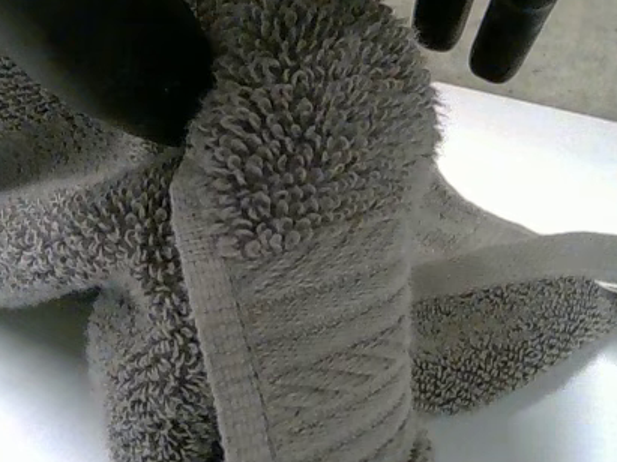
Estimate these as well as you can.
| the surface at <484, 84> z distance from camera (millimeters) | 644 |
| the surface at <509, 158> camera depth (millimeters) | 504 |
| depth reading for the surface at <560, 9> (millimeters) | 589 |
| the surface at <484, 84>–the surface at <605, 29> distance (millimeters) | 122 |
